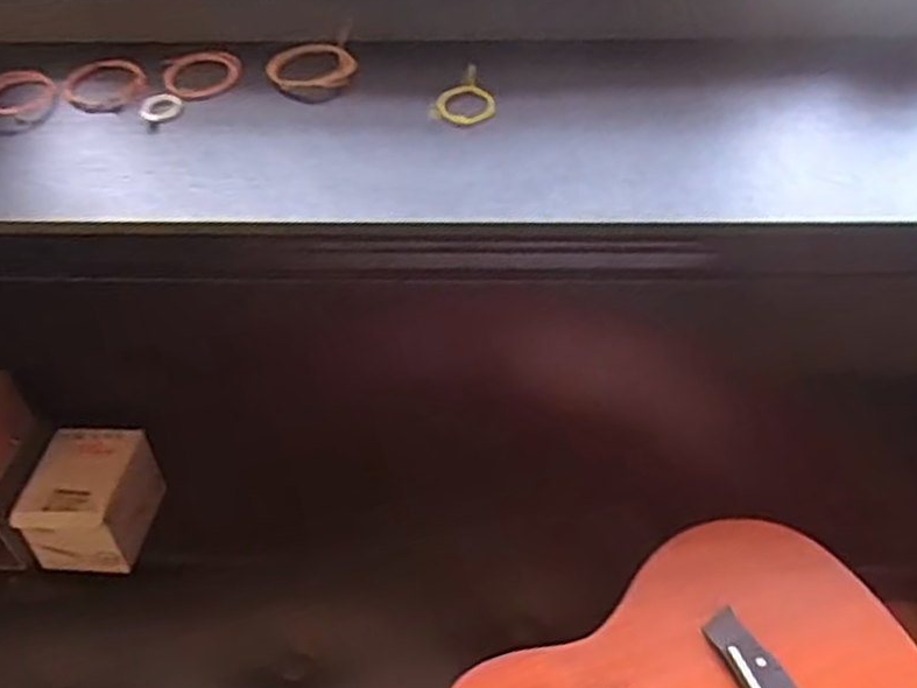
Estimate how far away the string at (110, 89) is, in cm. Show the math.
Opposite edges: (63, 86), (148, 86)
True size ≈ 6.2 cm
Size in pixels = 148 − 63 = 85 px
Focal length ≈ 880 px
Depth = focal length × true size ÷ size in pixels = 880 × 6.2 ÷ 85 = 64.2 cm
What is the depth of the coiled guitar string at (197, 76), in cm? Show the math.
Opposite edges: (162, 83), (242, 68)
True size ≈ 6.0 cm
Size in pixels = √((242 − 162)² + (83 − 68)²) = 81 px
Depth = focal length × true size ÷ size in pixels = 880 × 6.0 ÷ 81 = 65.2 cm
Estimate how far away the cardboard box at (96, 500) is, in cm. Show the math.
Opposite edges: (15, 501), (163, 500)
True size ≈ 19.3 cm
Size in pixels = √((163 − 15)² + (501 − 500)²) = 148 px
Depth = focal length × true size ÷ size in pixels = 880 × 19.3 ÷ 148 = 114.8 cm
